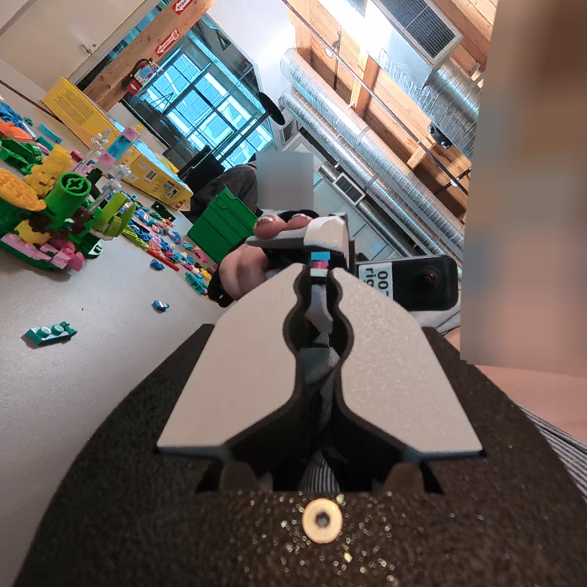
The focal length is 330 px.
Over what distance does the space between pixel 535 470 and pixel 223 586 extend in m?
0.056

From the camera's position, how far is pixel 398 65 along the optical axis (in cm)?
260.1

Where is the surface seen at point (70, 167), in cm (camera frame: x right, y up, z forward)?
(-13.7, 7.8, 21.6)

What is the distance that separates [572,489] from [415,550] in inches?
1.30

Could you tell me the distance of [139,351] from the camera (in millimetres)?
221

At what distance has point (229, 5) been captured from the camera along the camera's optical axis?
14.800ft

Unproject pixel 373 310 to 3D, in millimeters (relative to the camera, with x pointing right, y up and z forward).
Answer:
(26, -6, 99)

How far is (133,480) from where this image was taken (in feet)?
0.198

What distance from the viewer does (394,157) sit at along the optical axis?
4.795 m

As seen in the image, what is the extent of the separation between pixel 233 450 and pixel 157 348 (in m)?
0.198

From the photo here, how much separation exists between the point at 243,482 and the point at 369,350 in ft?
0.143

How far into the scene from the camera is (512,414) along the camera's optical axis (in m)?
0.066

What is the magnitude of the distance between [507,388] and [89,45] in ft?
18.922

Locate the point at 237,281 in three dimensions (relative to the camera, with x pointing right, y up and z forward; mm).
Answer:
(-39, 8, 243)

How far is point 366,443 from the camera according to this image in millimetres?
68

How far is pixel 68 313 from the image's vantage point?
198mm

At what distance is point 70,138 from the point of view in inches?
21.92
